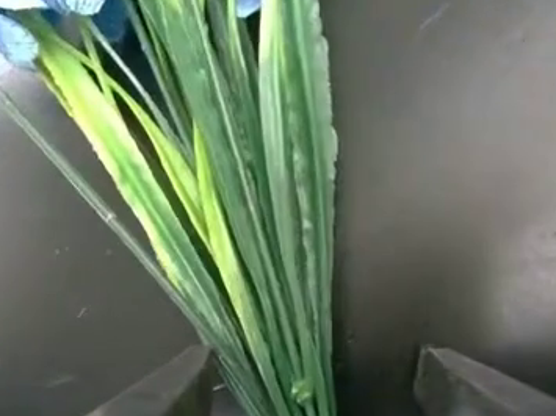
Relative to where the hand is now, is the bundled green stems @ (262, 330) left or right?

left

